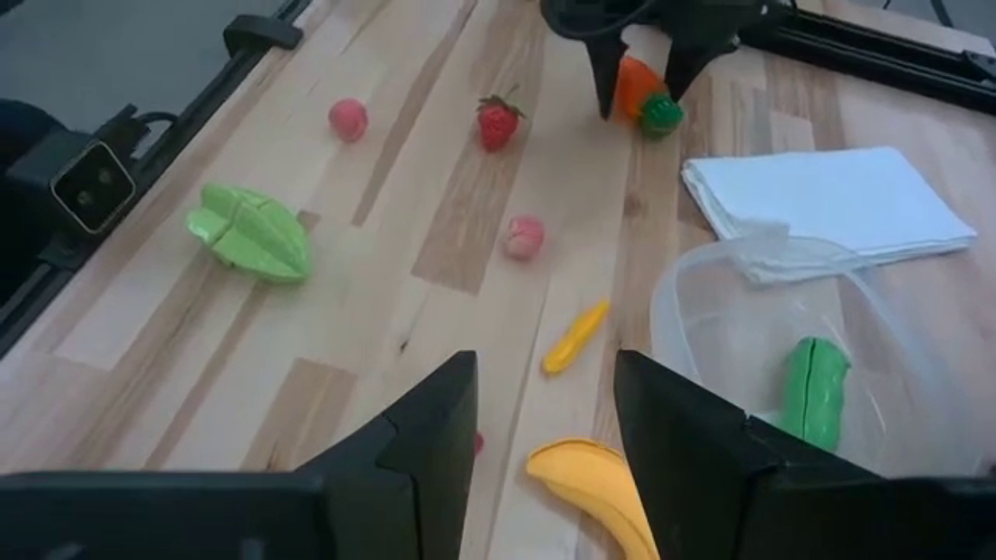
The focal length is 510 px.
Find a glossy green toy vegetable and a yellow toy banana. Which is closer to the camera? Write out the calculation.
Glossy green toy vegetable: pixel (243, 224), depth: about 28.8 cm
Yellow toy banana: pixel (579, 467), depth: about 25.8 cm
Compare the depths: 25.8 < 28.8
Closer: yellow toy banana
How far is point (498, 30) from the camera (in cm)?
49.3
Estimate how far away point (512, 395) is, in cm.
29.7
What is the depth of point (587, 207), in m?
0.386
